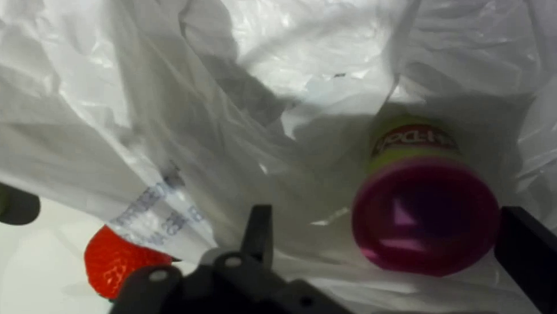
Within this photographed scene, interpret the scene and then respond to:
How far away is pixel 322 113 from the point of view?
18.4cm

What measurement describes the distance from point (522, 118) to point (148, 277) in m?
0.156

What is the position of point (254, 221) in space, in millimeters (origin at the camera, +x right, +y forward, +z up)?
(-8, 140, -21)

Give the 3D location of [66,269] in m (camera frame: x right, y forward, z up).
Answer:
(-0.146, 0.299, -0.078)

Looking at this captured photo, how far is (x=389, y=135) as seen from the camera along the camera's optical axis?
171 millimetres

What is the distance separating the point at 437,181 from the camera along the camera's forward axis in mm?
140

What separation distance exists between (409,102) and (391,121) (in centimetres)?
1.1

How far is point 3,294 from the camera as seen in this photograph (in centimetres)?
33.3

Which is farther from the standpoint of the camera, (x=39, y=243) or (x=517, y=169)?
(x=39, y=243)

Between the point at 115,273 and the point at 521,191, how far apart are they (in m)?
0.195

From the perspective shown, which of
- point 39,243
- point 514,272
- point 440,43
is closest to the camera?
point 514,272

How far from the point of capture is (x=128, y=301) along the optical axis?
0.326 ft

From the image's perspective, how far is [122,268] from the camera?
20.7 centimetres

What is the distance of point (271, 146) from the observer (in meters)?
0.191

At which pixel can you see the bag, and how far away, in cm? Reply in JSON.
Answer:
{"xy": [305, 27], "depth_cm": 17.4}

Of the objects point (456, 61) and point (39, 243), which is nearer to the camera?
point (456, 61)

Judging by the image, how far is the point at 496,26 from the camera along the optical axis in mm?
154

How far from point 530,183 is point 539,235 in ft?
0.205
